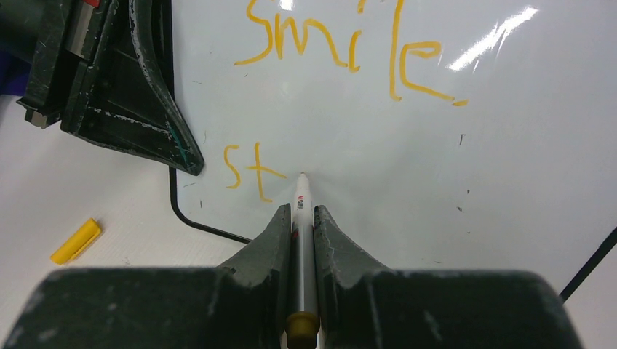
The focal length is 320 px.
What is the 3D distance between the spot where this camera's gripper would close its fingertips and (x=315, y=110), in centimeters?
9.5

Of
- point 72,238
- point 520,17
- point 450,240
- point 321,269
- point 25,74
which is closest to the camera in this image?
point 321,269

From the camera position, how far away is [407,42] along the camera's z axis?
7.45 inches

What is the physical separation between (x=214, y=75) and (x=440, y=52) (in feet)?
0.499

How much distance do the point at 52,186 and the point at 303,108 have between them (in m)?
0.250

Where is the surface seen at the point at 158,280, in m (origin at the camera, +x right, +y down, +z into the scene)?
(-0.016, 0.011, 0.034)

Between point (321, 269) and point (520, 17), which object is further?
point (520, 17)

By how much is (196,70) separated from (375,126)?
0.442 feet

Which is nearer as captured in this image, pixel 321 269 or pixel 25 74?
pixel 321 269

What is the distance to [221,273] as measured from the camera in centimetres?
3.6

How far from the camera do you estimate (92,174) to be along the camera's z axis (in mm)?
297

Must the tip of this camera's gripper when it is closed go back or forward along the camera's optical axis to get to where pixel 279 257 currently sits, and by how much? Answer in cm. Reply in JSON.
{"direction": "back", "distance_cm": 6.4}

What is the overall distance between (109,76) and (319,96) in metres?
0.145

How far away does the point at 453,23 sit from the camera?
0.589 ft

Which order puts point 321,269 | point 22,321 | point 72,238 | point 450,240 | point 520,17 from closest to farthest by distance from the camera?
1. point 22,321
2. point 321,269
3. point 520,17
4. point 450,240
5. point 72,238

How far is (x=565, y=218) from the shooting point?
215mm

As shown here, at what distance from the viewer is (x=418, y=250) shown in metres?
0.252

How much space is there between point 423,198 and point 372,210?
0.126ft

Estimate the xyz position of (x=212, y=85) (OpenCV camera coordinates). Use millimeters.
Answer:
(-69, -66, 230)

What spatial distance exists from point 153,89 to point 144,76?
0.034ft

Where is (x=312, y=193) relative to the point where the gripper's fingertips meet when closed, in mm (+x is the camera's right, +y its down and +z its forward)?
(6, -3, 101)

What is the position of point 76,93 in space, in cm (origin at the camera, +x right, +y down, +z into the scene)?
(-15.0, -5.4, 20.4)

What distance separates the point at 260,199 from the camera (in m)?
0.265

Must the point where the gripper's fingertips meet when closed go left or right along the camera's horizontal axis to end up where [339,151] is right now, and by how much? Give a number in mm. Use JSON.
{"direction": "right", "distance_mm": 25}

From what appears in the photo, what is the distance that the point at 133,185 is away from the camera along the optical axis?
29.4 centimetres

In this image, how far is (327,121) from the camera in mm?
222

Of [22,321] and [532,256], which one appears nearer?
[22,321]
